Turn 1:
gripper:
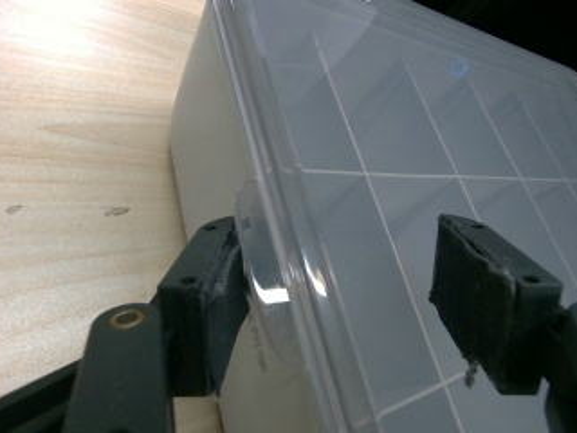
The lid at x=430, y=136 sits 7.4 inches from the camera.
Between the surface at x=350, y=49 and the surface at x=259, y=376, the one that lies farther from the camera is the surface at x=350, y=49.
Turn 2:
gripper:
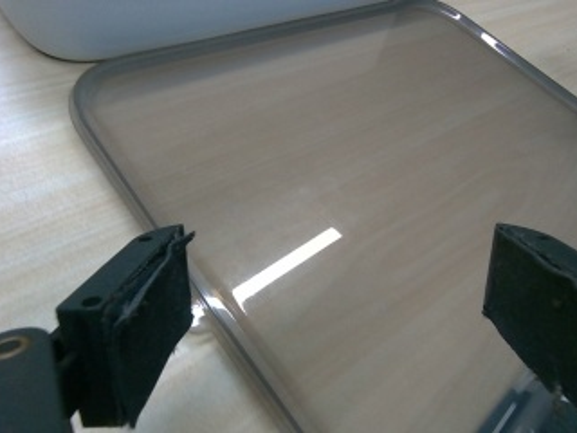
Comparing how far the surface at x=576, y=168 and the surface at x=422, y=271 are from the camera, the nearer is the surface at x=422, y=271.
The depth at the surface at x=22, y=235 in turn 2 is 5.7 inches.
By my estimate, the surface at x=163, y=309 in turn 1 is 2.8 inches from the camera.
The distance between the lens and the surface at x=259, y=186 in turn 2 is 7.2 inches.
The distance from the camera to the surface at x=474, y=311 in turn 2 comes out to 6.7 inches.
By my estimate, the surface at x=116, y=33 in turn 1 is 7.8 inches from the camera.
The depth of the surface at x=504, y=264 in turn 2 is 3.4 inches.
